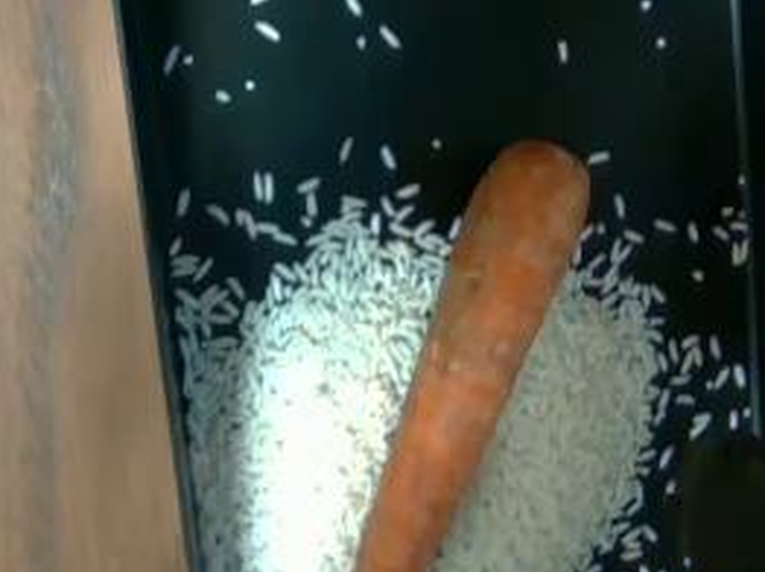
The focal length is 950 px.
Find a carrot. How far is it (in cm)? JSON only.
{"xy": [527, 217], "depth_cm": 22.3}
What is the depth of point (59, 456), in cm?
23.0
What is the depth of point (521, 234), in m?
0.223
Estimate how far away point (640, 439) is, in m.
0.268
